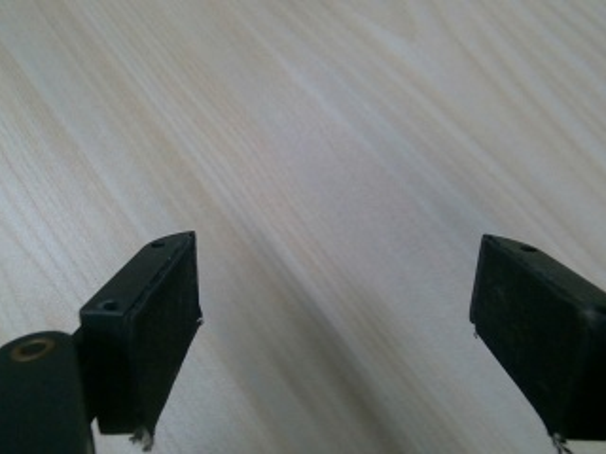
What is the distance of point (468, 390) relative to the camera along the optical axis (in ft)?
0.438

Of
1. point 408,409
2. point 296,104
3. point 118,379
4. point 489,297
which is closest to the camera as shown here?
point 118,379

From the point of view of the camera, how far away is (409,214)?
0.147 metres

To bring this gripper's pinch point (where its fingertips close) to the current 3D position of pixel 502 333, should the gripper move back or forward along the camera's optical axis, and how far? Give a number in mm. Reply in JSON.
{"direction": "back", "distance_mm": 24}

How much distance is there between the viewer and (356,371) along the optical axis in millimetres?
133

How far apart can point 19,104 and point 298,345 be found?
0.135 meters

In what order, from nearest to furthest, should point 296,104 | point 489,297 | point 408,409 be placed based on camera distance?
point 489,297 < point 408,409 < point 296,104

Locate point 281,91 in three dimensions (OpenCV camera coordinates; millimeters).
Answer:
(-8, -51, 156)

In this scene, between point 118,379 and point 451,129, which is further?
point 451,129

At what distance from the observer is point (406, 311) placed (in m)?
0.139

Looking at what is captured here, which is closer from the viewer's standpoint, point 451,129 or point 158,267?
point 158,267

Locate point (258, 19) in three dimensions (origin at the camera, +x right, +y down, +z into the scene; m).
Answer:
(-0.018, -0.083, 0.164)

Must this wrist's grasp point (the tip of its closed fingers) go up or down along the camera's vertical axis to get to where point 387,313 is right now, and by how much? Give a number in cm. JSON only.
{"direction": "down", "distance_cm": 2.2}

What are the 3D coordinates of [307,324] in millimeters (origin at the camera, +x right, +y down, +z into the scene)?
(1, 32, 136)

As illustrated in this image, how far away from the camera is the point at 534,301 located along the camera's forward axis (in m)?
0.078

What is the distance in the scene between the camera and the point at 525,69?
164 millimetres

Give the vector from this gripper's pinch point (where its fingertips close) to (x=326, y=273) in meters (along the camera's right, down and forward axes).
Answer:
(0.001, 0.009, 0.028)

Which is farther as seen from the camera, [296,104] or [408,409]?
[296,104]

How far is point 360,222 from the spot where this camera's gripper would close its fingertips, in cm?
3.7

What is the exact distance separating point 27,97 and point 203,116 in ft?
0.219

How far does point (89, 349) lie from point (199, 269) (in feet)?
0.242

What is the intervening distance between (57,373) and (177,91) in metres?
0.121

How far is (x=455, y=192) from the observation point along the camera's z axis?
15.0 centimetres

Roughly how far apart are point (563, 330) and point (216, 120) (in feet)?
0.413

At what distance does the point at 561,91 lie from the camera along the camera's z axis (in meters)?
0.162

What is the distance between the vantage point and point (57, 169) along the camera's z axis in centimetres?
14.5

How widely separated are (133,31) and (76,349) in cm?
13.9
